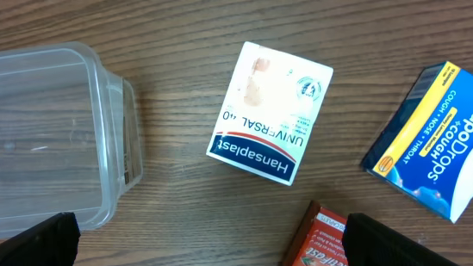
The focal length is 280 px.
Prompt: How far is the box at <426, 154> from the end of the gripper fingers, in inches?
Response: 9.2

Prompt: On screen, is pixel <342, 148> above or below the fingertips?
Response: above

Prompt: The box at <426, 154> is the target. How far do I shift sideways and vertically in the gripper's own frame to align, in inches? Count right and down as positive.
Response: (7.3, 1.9)

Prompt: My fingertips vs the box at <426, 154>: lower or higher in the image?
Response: lower

